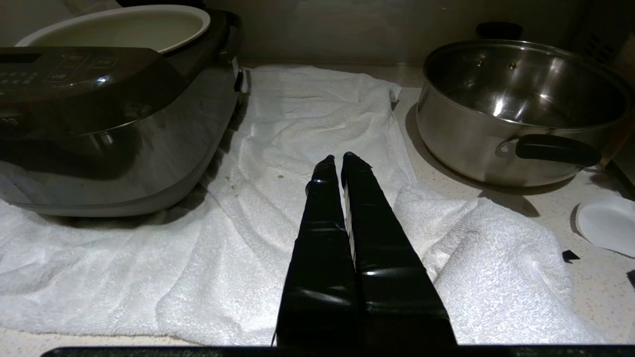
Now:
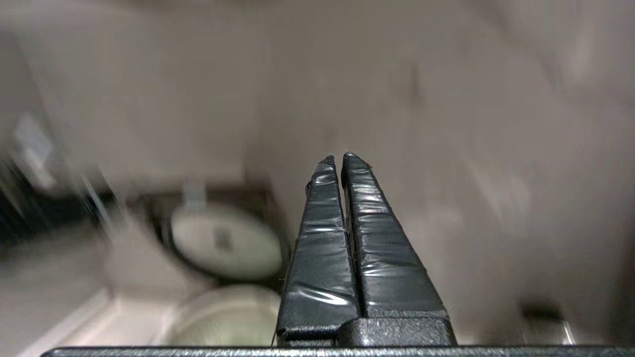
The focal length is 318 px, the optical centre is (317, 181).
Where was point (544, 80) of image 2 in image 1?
out of view
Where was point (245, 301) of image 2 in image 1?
[167, 20]
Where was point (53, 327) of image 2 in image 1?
out of view
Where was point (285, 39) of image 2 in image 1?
out of view
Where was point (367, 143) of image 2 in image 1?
out of view
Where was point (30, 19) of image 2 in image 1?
out of view
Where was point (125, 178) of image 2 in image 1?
out of view
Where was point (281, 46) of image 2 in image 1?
out of view
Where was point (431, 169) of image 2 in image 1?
out of view
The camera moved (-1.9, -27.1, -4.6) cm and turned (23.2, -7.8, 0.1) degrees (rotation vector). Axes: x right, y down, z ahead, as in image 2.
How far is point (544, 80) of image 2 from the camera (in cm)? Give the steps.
Match in image 1: out of view, so can't triangulate
Estimated depth ≈ 50.8 cm
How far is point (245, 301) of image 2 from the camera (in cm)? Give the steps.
Match in image 1: (167, 20)
Lens distortion: small
Without the rotation = (167, 20) rotated by (-23.2, 7.8, -0.1) degrees = (230, 165)
Disparity in y = 165 - 301 = -136 px
Pixels from centre = 165 - 181 = -16 px
Depth = (focal length · move down - pixels from centre · move ahead) / disparity = (318 · (-27.1) - (-16) · (-4.6)) / (-136) = (-8617.8 - 73.6) / (-136) = -8691.4 / (-136) = 63.9 cm
